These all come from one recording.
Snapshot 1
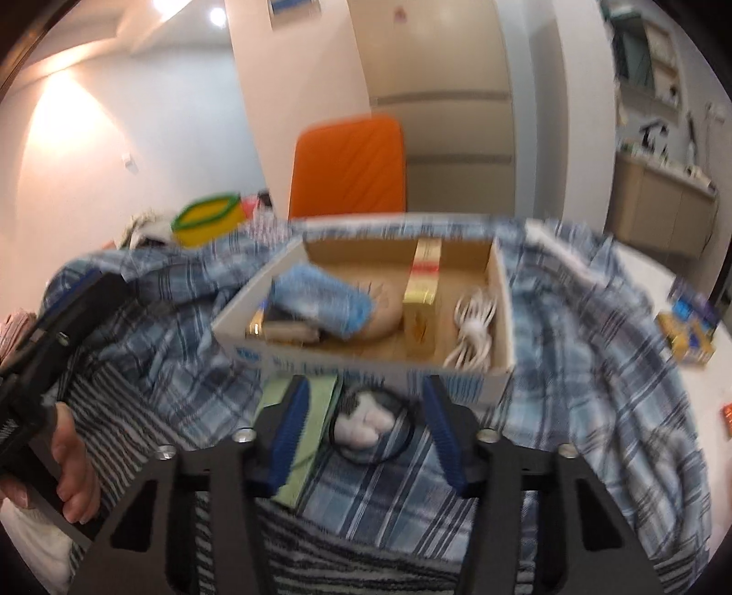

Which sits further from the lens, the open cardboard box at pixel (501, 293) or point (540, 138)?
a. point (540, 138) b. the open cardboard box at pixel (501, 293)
a. point (540, 138)
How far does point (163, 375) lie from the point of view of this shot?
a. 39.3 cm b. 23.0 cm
b. 23.0 cm
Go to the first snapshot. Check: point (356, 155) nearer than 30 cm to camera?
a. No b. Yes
a. No
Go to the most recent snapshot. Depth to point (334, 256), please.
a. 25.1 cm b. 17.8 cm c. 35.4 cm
c. 35.4 cm
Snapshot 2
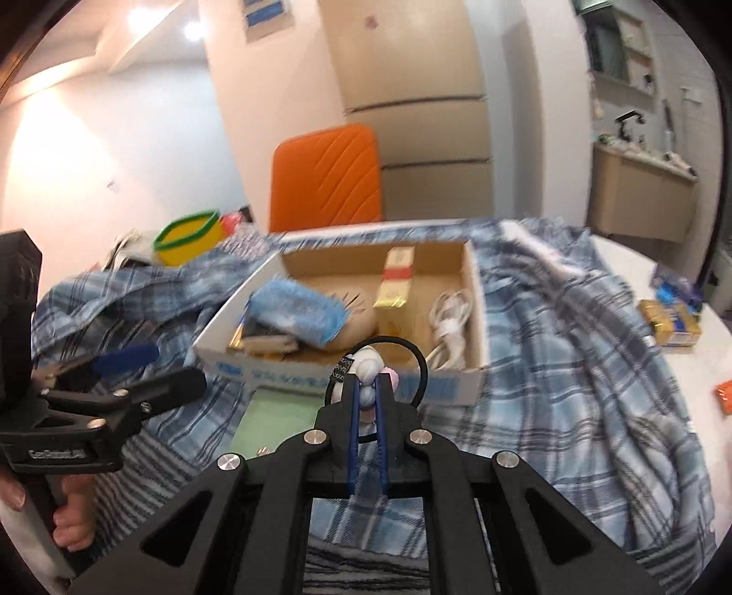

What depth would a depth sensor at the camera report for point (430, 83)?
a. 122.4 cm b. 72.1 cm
b. 72.1 cm
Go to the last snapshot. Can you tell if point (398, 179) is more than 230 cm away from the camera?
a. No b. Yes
a. No
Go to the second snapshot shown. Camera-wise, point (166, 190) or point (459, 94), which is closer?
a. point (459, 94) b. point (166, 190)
a. point (459, 94)
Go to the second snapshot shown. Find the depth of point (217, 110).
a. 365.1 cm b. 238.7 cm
b. 238.7 cm
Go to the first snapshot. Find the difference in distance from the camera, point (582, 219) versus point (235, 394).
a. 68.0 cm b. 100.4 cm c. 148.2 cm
a. 68.0 cm
